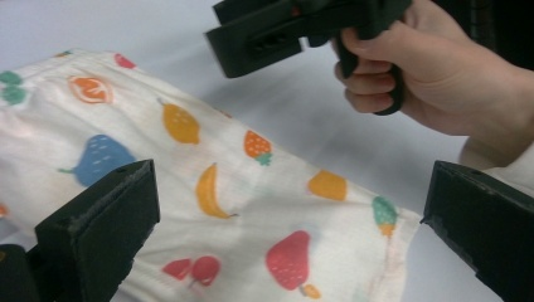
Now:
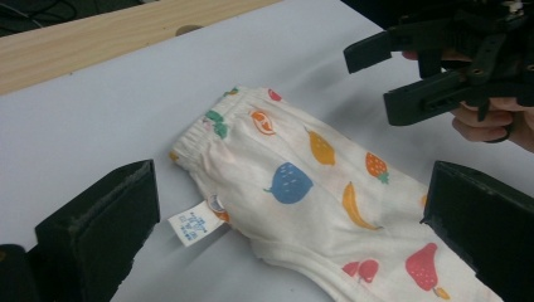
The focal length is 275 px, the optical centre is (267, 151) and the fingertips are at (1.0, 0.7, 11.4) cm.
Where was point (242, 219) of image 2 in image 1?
[17, 210]
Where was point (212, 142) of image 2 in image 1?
out of view
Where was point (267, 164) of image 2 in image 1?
[76, 138]
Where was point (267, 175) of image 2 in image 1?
[74, 152]
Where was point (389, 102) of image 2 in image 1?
[215, 44]
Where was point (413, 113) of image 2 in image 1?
[246, 59]
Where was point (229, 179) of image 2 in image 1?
[2, 155]
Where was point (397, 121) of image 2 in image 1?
[231, 71]
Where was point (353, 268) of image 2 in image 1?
[184, 268]
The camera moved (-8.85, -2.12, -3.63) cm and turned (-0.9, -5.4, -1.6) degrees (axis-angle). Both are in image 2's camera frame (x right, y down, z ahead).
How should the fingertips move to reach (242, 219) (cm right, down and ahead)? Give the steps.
Same point in image 1: (17, 210)
Lens distortion: small
With the camera's turn undone = (17, 210) rotated by (0.9, 5.4, 1.6) degrees = (60, 195)
Parallax in x = 60 - 242 = -182 px
Pixels from centre = 60 - 267 = -207 px
Depth = (focal length * move right - pixels from centre * move ahead) / parallax = (275 * (-8.85) - (-207) * (-3.63)) / (-182) = (-2433.75 - 751.41) / (-182) = -3185.16 / (-182) = 17.5 cm
Right of the camera = (x - centre x) * depth / focal length = (242 - 267) * 17.5 / 275 = -1.6 cm
Down from the camera = (y - centre y) * depth / focal length = (219 - 151) * 17.5 / 275 = 4.3 cm
Offset = (right, down, depth) - fingertips = (-1.6, 4.3, 17.5) - (1.0, 0.7, 11.4) = (-2.6, 3.6, 6.1) cm
Would closing now pinch that exact spot? no
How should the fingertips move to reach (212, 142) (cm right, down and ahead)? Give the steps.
Same point in image 1: out of view, so can't triangulate
Depth by eye ≈ 18.9 cm
Right of the camera = (x - centre x) * depth / focal length = (212 - 267) * 18.9 / 275 = -3.8 cm
Down from the camera = (y - centre y) * depth / focal length = (142 - 151) * 18.9 / 275 = -0.6 cm
Offset = (right, down, depth) - fingertips = (-3.8, -0.6, 18.9) - (1.0, 0.7, 11.4) = (-4.8, -1.3, 7.5) cm
Would closing now pinch that exact spot? no
